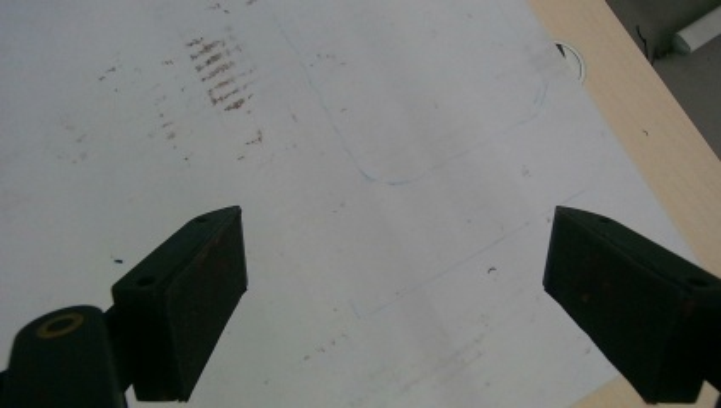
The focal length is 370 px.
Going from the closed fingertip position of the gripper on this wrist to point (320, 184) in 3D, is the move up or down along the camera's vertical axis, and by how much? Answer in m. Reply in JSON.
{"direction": "up", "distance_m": 0.021}

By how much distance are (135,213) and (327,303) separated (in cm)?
15.7

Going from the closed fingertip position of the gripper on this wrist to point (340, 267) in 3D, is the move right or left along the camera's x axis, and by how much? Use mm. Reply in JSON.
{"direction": "left", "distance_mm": 23}

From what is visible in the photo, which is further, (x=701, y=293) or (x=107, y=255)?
(x=107, y=255)

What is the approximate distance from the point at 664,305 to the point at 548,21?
0.358 meters

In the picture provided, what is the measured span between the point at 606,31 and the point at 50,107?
487mm

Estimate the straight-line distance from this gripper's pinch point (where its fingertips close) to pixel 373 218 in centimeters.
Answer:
16.8

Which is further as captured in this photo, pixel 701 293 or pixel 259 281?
pixel 259 281

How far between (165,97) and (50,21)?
0.383 ft

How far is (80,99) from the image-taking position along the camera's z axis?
0.286m

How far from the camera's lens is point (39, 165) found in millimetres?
275

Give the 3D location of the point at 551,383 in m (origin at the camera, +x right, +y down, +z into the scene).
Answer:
(0.138, 0.130, 0.264)

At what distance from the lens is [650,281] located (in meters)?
0.068

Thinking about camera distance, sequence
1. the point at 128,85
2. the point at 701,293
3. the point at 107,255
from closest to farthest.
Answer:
the point at 701,293, the point at 107,255, the point at 128,85

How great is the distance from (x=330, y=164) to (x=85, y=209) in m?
0.184

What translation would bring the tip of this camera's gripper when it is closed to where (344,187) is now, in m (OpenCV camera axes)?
(-0.021, -0.019, 0.171)

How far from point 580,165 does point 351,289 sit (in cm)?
21.0

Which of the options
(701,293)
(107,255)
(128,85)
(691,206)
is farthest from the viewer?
(691,206)

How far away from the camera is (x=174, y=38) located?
11.79 inches

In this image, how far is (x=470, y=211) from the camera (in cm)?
28.6

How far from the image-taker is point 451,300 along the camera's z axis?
0.272m

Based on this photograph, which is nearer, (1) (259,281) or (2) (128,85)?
(1) (259,281)

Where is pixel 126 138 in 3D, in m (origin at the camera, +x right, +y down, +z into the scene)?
(-0.179, -0.050, 0.282)

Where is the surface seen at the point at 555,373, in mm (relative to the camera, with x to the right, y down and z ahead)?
(142, 123, 266)

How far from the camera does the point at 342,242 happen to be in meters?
0.276

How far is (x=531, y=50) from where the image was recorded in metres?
0.316

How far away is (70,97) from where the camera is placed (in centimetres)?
28.6
